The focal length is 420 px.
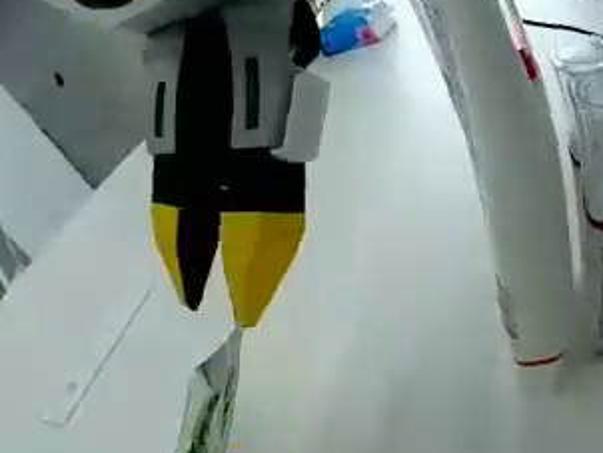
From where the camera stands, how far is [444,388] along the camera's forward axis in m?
0.193

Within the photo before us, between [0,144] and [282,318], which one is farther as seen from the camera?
[0,144]

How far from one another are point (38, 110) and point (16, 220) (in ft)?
4.462

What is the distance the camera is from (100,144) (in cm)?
316.9

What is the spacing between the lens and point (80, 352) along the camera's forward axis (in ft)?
1.279

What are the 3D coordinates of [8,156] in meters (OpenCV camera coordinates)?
(-1.869, -0.518, 2.260)

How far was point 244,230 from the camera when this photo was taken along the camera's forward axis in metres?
0.149

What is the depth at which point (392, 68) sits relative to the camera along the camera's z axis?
57.1cm

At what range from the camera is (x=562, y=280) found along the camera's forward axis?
0.392ft

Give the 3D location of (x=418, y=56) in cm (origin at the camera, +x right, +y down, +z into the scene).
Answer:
(17.7, -24.1, 55.7)

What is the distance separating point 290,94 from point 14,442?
1.373 ft

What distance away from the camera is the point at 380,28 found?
708 millimetres

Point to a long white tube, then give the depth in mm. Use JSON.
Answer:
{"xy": [488, 134], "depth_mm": 99}

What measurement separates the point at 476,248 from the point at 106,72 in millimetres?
3111

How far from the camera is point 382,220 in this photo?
32.2 centimetres

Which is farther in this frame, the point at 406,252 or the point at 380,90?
the point at 380,90

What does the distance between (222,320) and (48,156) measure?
2.805 meters

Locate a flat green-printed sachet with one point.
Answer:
[208, 404]

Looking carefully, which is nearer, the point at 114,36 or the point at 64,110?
the point at 114,36
